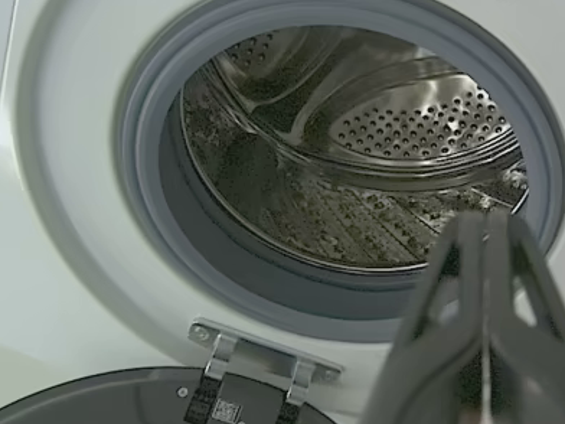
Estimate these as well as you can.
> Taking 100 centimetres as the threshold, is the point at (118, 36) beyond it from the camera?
nope
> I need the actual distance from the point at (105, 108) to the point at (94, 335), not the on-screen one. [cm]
23.5
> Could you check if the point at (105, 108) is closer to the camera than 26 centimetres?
nope
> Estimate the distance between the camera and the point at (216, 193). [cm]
69.6
